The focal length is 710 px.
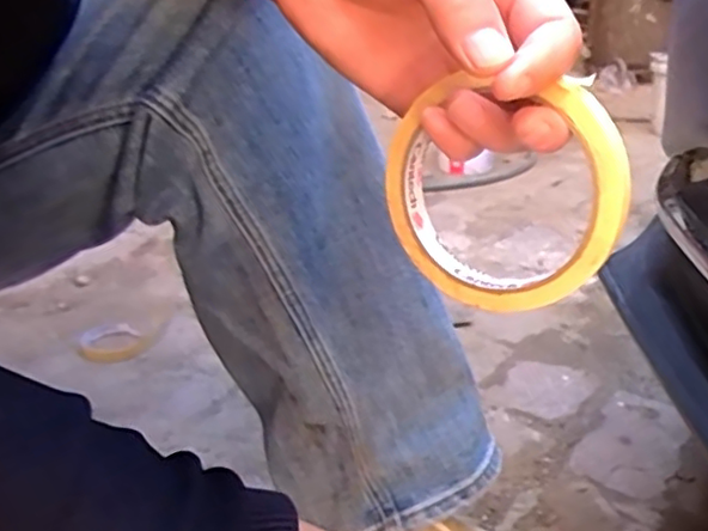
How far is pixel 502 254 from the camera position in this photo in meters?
1.35

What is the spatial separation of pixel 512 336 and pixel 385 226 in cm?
60.9

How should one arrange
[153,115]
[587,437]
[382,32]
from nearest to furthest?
[382,32], [153,115], [587,437]

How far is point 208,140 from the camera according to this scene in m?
0.43

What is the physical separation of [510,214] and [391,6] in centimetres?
134.7

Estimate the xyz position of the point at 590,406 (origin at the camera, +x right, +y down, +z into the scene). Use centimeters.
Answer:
(29.1, 17.3, 85.6)

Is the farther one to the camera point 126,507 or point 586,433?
point 586,433

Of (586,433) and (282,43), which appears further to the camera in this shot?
(586,433)

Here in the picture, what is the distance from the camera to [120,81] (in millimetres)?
418

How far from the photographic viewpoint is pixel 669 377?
0.43 metres

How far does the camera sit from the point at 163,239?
1.40m

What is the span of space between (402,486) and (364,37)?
330 mm

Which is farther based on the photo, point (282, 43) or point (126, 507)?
point (282, 43)

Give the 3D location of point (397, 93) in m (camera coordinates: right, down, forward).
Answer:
(0.018, -0.072, 0.295)

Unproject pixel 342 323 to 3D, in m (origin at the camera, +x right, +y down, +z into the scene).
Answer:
(-0.008, 0.041, 0.496)

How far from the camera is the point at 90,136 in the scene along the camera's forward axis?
0.43 m

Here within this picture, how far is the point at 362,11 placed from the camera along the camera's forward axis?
28.0cm

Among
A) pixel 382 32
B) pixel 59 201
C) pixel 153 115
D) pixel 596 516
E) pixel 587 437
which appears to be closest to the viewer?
pixel 382 32

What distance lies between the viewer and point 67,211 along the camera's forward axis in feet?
1.56

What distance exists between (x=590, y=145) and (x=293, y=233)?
9.59 inches

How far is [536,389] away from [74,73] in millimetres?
675

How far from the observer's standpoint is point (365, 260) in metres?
0.48

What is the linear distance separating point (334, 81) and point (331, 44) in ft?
0.52
